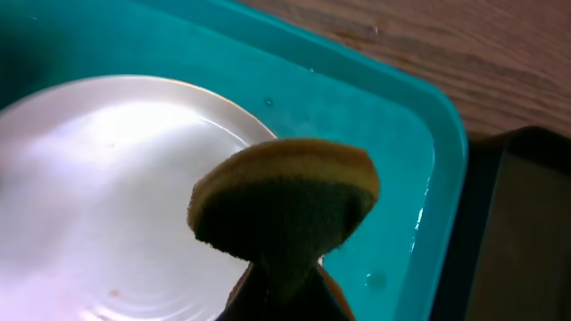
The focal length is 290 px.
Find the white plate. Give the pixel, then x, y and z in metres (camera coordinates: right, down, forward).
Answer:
[108, 179], at (-0.095, 0.011, 0.157)

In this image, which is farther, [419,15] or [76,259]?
[419,15]

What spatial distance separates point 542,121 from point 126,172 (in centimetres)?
30.1

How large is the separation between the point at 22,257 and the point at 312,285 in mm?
163

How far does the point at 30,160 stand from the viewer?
147 mm

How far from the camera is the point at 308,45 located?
176 mm

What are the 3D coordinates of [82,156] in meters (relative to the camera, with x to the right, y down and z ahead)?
(-0.108, -0.002, 0.154)

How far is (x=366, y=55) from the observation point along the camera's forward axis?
0.193 m

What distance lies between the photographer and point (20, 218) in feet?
0.484

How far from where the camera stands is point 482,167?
0.173 m

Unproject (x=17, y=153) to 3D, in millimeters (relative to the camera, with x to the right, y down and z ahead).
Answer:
(-134, -3, 145)

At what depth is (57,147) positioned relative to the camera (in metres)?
0.151

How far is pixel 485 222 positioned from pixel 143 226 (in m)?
0.192

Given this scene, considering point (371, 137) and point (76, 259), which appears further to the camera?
point (371, 137)

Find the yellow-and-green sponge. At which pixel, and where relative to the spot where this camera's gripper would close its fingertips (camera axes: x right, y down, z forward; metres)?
[285, 201], offset (0.001, -0.025, -0.025)

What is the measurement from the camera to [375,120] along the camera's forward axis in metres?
0.192

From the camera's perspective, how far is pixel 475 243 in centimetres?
16.3

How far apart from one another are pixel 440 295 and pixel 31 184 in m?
0.240

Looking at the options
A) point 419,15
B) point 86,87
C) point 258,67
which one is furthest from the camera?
point 419,15
